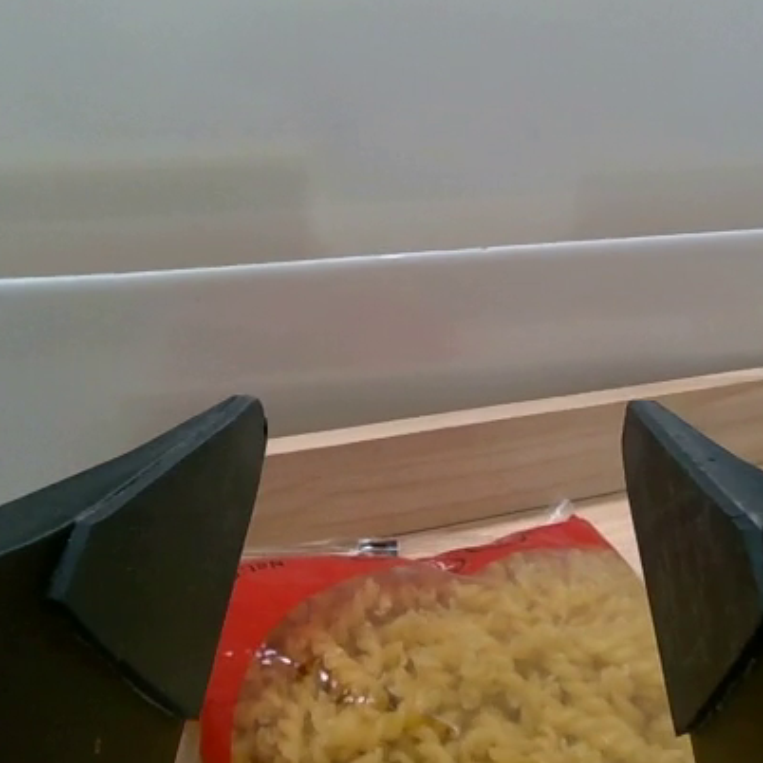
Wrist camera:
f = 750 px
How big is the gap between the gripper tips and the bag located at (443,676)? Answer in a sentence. The bag located at (443,676) is located 0.085 m from the end effector's fingertips.
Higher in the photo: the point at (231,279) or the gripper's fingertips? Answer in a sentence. The point at (231,279) is higher in the photo.
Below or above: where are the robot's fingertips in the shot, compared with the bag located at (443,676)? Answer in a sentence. The robot's fingertips appear above the bag located at (443,676) in the shot.
